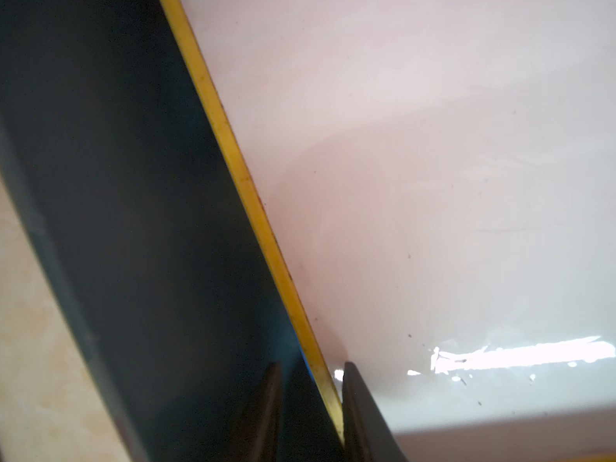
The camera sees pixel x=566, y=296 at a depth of 0.087 m.
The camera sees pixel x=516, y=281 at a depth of 0.089 m.
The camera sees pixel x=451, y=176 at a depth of 0.085 m.
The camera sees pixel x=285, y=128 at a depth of 0.092 m.
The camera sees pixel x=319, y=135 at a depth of 0.090 m.
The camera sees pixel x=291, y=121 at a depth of 0.091 m.
